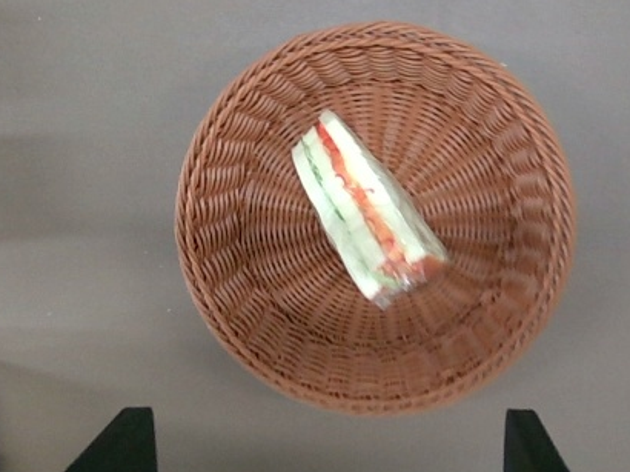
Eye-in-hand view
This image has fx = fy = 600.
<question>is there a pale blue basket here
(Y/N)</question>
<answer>N</answer>
<question>How far ahead of the fingertips, in the direction they point, is the basket @ (242, 254)? No need to be exact.</question>
<answer>Around 32 cm to go.</answer>
